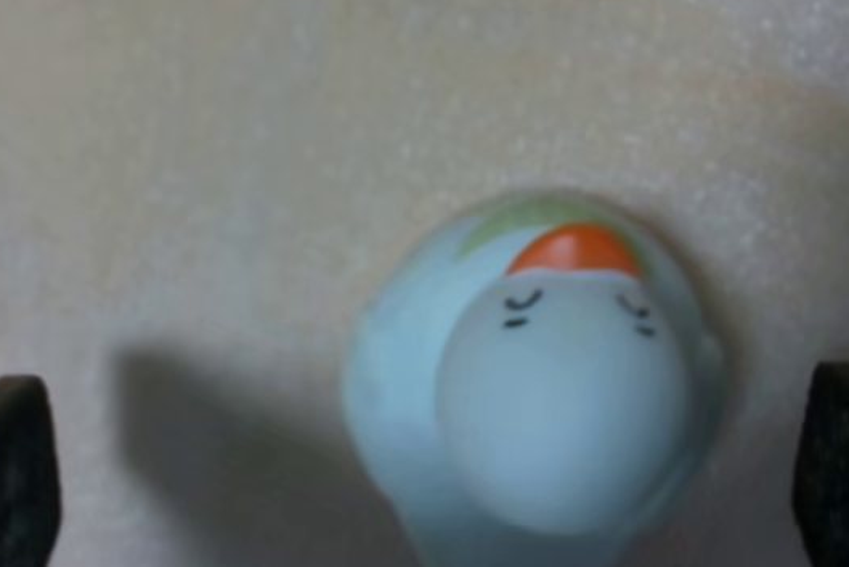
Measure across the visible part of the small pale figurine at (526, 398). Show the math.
Actual size: about 4.3 cm
Edges: (380, 489), (694, 294)
Size in the image = sqrt((694 - 380)^2 + (489 - 294)^2) = 370 px
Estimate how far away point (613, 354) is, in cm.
9.2
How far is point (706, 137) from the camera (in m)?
0.123
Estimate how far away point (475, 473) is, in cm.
9.5
